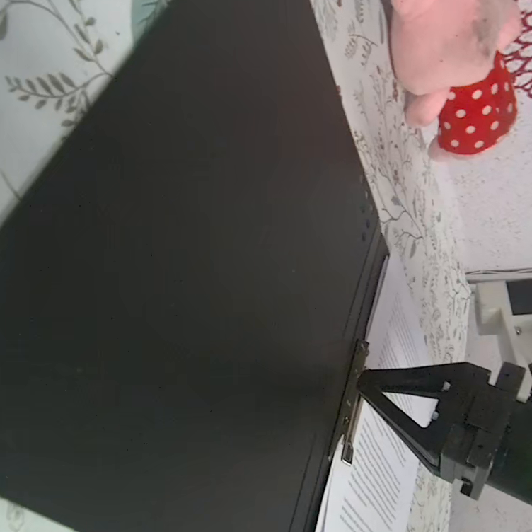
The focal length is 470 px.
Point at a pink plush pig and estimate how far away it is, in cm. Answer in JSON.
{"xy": [453, 22], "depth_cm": 39.1}
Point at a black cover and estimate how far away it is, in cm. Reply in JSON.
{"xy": [119, 379], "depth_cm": 18.1}
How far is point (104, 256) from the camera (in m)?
0.174
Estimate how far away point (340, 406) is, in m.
0.362
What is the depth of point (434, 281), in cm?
61.2
